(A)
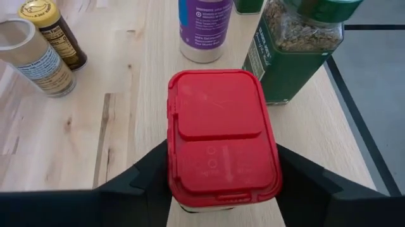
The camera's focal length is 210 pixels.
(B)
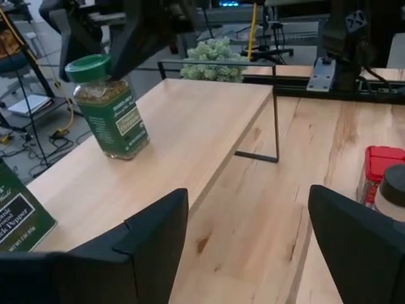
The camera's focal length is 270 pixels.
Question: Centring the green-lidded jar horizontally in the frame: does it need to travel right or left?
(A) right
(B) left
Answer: A

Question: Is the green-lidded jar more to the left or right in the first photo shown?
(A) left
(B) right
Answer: B

